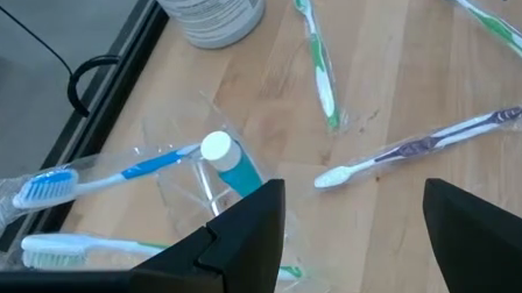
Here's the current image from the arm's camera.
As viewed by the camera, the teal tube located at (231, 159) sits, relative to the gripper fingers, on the left.
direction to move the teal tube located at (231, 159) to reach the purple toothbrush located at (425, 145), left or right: right
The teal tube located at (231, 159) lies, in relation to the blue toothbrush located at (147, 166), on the right side of it in the image.
